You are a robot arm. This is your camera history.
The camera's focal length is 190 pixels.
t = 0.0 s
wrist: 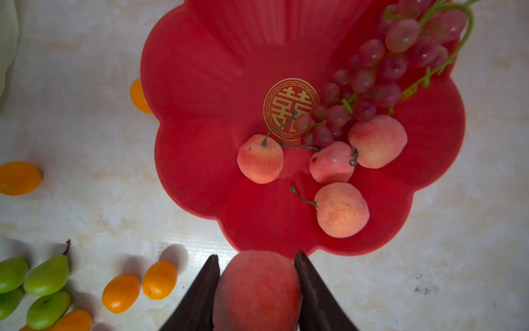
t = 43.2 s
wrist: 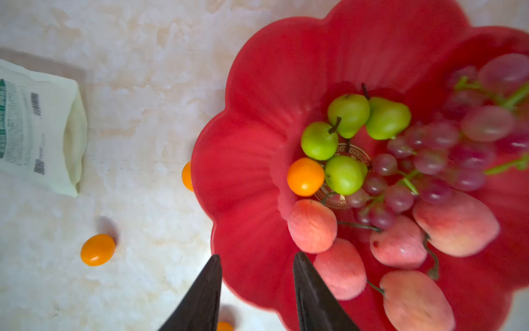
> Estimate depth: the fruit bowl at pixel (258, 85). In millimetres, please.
145mm
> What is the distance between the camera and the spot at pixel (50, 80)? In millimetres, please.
206mm
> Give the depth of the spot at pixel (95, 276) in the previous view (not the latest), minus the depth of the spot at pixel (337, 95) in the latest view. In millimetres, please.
47mm
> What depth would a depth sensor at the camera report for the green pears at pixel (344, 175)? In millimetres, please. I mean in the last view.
150mm
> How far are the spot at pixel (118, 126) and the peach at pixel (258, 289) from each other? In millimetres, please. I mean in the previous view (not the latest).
213mm
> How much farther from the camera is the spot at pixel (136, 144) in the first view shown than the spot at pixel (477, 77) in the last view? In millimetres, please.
87mm
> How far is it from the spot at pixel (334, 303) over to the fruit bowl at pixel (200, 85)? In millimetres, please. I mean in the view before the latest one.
174mm
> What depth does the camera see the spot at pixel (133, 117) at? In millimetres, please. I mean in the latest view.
213mm
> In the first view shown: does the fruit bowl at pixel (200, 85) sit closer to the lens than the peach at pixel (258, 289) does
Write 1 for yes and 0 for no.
0
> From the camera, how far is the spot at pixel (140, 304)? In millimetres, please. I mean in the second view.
243mm
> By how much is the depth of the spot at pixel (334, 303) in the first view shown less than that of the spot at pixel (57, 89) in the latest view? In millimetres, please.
143mm
